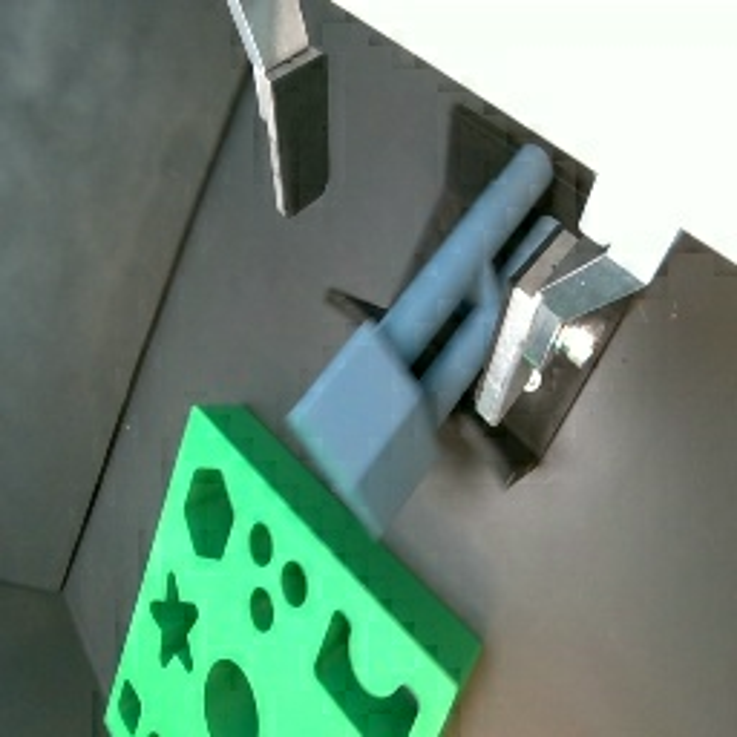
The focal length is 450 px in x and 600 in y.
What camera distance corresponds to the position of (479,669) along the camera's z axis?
0.884 ft

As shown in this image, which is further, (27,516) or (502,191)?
(27,516)

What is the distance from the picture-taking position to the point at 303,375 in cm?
34.5

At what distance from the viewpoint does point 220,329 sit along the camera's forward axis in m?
0.39

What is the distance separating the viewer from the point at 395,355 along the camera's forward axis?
0.18 metres

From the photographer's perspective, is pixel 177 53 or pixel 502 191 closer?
pixel 502 191

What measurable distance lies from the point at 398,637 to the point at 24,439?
40.7 centimetres

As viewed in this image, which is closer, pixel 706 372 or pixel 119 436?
pixel 706 372

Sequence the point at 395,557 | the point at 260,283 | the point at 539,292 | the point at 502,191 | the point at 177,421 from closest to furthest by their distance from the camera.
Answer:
1. the point at 539,292
2. the point at 502,191
3. the point at 395,557
4. the point at 260,283
5. the point at 177,421

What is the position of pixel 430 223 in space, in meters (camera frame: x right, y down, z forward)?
(0.045, -0.072, 0.289)

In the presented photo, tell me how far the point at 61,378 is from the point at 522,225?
0.42 m

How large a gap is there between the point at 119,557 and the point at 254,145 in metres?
0.33

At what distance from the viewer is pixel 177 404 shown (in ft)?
1.38

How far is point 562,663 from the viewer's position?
246mm

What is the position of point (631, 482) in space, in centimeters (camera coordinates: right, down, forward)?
(14.2, 4.3, 23.3)

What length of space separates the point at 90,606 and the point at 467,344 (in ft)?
1.56

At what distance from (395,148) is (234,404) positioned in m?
0.19

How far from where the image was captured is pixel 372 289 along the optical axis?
31.7 cm

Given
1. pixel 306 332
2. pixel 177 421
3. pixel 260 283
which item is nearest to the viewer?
pixel 306 332

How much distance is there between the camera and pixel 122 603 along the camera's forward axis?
1.478 feet

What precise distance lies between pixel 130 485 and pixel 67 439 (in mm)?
73

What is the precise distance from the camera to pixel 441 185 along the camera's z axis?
0.964 ft

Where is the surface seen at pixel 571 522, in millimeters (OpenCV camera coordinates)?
(117, 62, 247)
